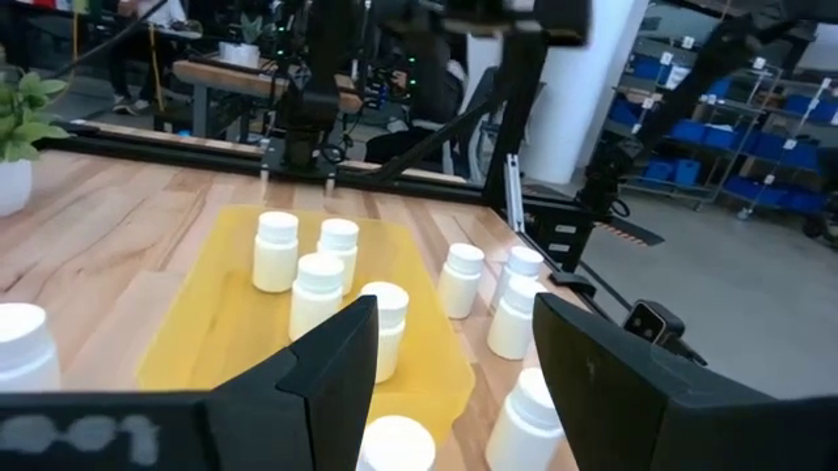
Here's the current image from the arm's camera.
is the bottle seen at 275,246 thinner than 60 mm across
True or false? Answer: true
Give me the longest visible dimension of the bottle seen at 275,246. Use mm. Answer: 77 mm
